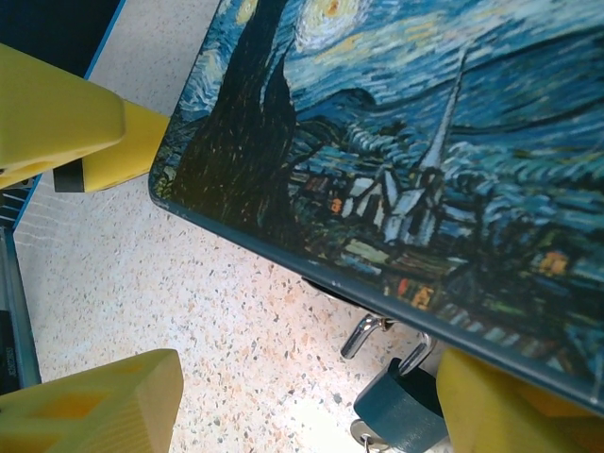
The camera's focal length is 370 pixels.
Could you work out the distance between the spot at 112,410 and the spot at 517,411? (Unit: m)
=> Around 0.069 m
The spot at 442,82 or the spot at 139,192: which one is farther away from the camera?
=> The spot at 139,192
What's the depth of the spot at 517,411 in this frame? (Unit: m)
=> Around 0.061 m
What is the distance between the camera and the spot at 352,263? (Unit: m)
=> Around 0.064 m
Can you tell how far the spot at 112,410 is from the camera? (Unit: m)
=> Around 0.064 m
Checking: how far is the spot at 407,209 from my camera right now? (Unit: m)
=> Around 0.060 m
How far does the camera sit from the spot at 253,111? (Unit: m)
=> Around 0.096 m
